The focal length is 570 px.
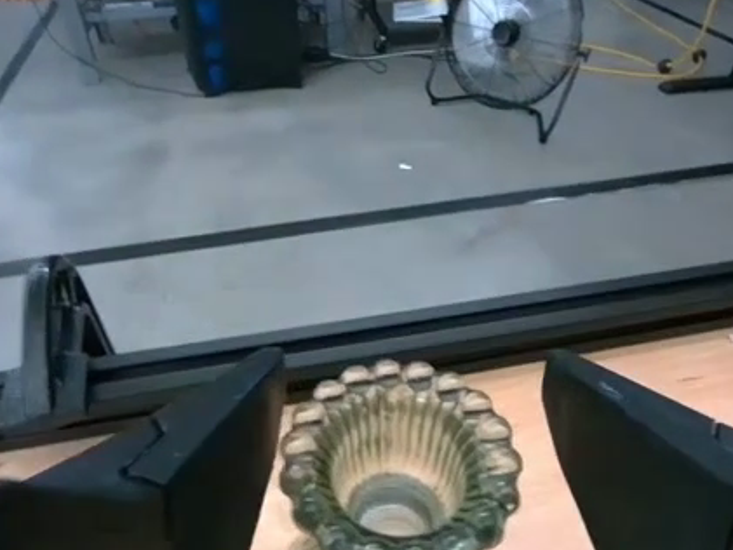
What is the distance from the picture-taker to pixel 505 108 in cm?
214.2

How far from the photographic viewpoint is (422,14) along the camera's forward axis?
9.034 feet

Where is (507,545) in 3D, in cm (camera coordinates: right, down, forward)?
(4.2, 8.0, 16.6)

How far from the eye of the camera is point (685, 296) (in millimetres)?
225

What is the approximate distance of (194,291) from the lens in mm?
1469

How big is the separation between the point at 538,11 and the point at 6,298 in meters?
1.883

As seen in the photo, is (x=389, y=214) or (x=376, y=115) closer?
(x=389, y=214)

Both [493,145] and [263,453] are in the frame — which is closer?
[263,453]

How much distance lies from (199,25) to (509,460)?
2.399m

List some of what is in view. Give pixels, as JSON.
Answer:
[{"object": "ribbed glass holder", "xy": [397, 469]}]

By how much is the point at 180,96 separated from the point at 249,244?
3.605ft

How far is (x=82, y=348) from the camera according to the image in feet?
0.690

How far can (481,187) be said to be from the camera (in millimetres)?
1845

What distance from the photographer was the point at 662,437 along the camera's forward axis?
2.79 inches

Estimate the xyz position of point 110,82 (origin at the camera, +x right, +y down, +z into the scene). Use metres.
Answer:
(-1.141, -0.857, 2.485)

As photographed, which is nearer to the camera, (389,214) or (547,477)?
(547,477)

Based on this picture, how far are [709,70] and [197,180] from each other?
7.765ft

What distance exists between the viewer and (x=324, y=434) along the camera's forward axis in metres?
0.092
